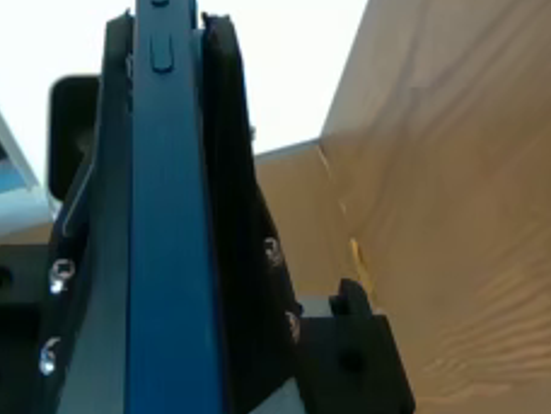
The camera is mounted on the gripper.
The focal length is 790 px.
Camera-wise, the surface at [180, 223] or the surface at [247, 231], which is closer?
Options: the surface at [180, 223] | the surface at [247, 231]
the surface at [180, 223]

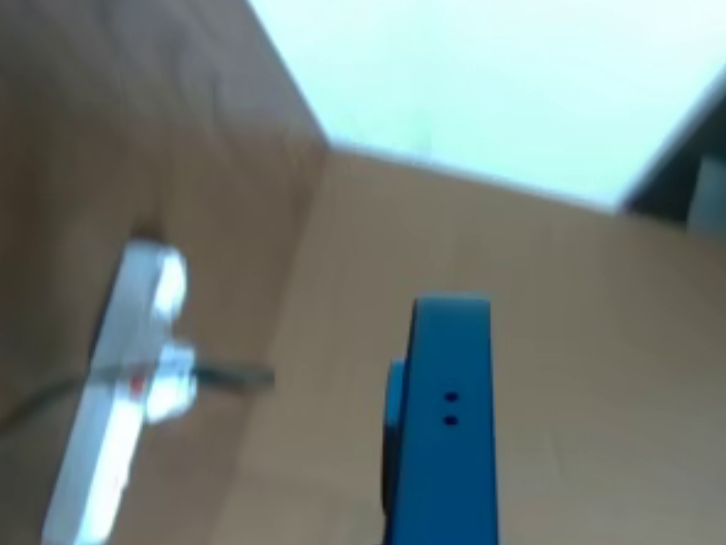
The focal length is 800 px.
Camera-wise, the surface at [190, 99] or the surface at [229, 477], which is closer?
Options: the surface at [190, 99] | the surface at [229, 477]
the surface at [190, 99]

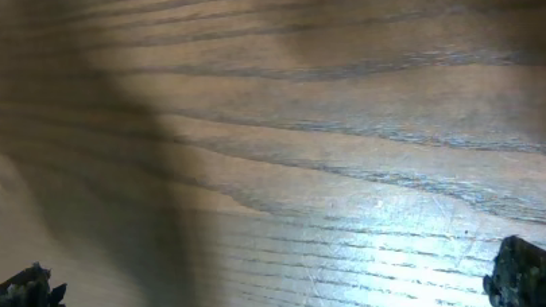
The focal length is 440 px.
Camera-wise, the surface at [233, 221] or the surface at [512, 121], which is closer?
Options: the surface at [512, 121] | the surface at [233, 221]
the surface at [512, 121]

